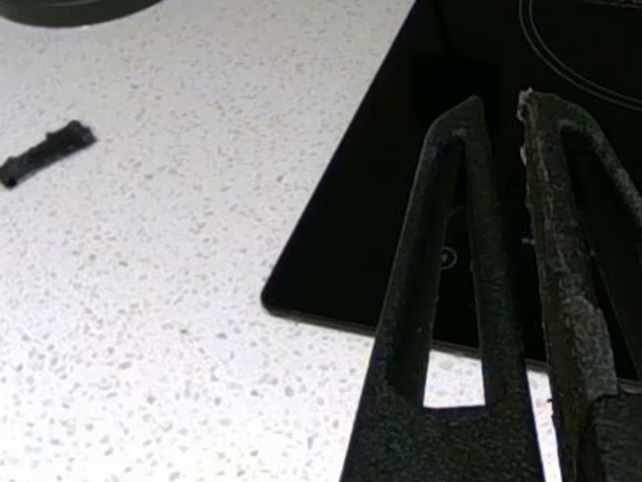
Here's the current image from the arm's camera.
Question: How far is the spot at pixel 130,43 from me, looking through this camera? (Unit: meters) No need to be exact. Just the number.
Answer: 0.55

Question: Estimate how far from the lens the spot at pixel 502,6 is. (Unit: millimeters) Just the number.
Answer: 519

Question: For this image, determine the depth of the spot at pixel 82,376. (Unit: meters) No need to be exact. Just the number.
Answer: 0.40

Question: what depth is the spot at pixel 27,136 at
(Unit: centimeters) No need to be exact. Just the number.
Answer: 50

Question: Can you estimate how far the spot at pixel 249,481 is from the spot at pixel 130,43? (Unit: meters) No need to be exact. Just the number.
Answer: 0.29

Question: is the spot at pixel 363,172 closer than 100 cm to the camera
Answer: Yes.

